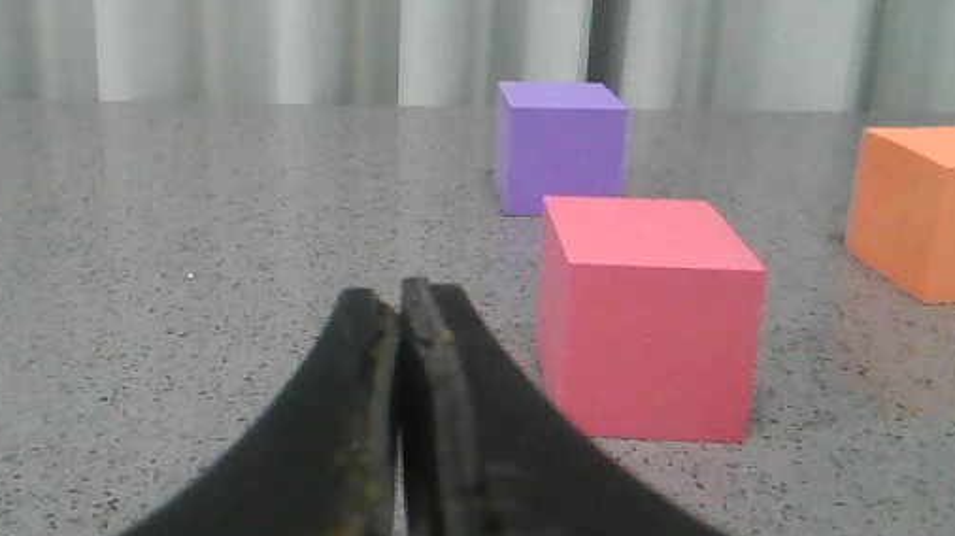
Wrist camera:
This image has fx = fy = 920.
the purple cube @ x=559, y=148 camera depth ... 48.0 centimeters
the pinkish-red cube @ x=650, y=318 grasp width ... 7.4 centimeters
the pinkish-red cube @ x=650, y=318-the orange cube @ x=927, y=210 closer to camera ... the pinkish-red cube
